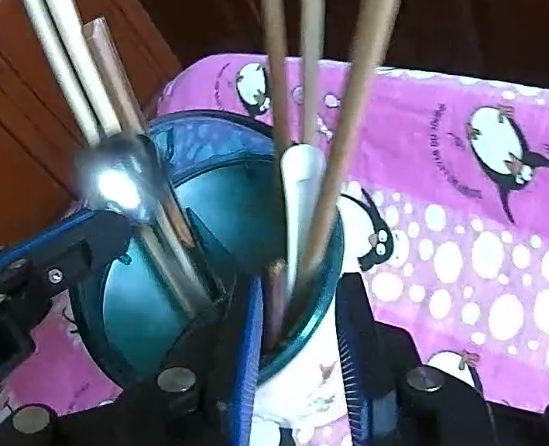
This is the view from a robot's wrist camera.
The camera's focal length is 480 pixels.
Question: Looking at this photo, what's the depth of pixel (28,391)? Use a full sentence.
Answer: The range from the camera to pixel (28,391) is 13.5in.

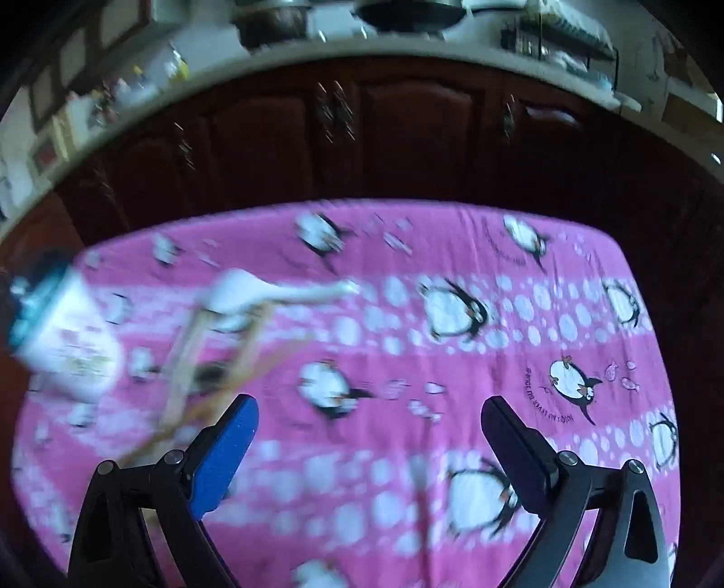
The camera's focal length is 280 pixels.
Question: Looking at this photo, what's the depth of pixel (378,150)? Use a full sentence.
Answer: The range from the camera to pixel (378,150) is 23.2in.

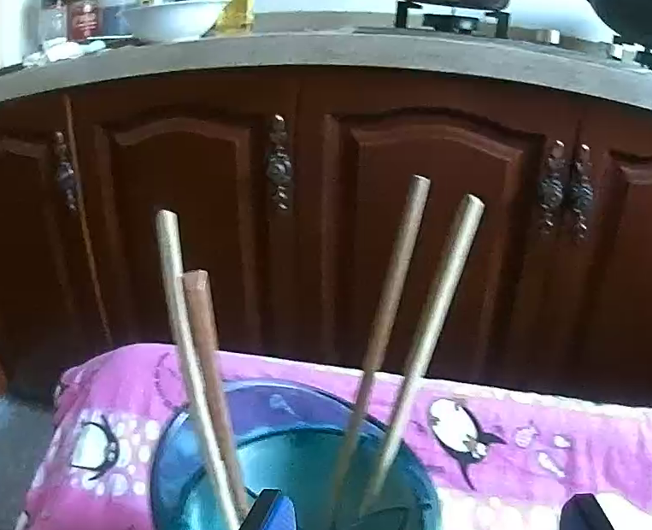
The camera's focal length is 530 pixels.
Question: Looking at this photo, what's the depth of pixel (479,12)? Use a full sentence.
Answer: The range from the camera to pixel (479,12) is 35.2in.

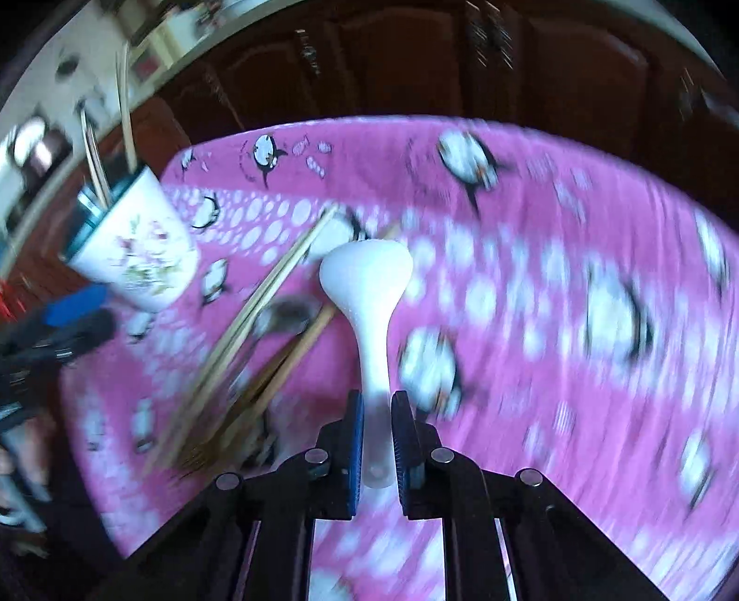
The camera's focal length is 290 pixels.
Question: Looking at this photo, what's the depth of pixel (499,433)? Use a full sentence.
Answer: The range from the camera to pixel (499,433) is 4.6in.

